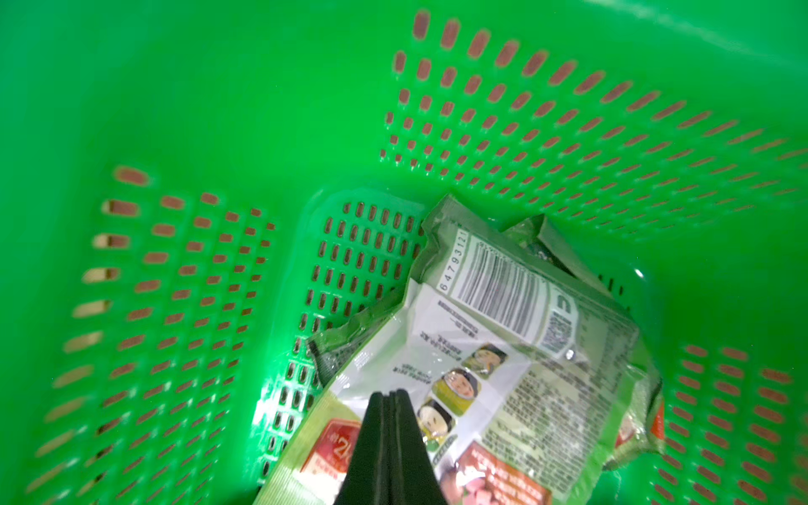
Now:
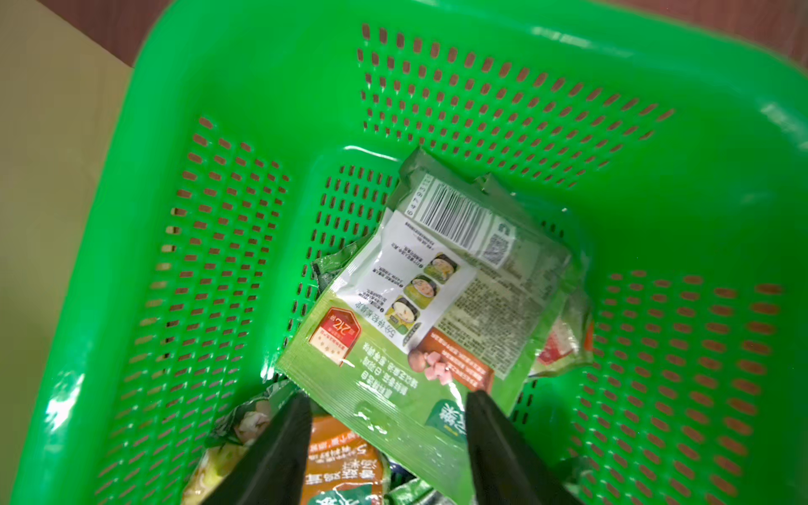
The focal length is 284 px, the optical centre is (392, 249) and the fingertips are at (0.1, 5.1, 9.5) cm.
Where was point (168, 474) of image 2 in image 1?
out of view
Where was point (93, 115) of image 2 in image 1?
out of view
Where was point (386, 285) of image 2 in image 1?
[410, 384]
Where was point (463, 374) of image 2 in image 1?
[514, 502]
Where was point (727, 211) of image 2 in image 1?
out of view
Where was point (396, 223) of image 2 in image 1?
[425, 302]
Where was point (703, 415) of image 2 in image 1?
out of view
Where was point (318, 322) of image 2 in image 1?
[312, 445]
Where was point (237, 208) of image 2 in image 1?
[199, 290]
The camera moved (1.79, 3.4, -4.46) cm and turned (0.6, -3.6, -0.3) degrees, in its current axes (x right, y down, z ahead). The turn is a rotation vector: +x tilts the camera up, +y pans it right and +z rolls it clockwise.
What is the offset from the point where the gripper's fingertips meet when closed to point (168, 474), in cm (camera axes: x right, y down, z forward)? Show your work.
Match in image 1: out of view, so can't triangulate
Estimated depth ~ 14.2 cm
Right of the camera ~ -11.2 cm
Down from the camera ~ 10.6 cm
Offset = (right, down, depth) - fingertips = (-11.2, 10.6, 14.2) - (0.1, 5.1, 9.5) = (-11.3, 5.5, 4.7) cm
Between the fingers? no
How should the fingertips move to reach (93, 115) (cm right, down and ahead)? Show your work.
Match in image 1: out of view, so can't triangulate
Estimated depth ~ 14.3 cm
Right of the camera ~ -15.1 cm
Down from the camera ~ -6.3 cm
Offset = (right, down, depth) - fingertips = (-15.1, -6.3, 14.3) - (0.1, 5.1, 9.5) = (-15.2, -11.4, 4.8) cm
Between the fingers? no
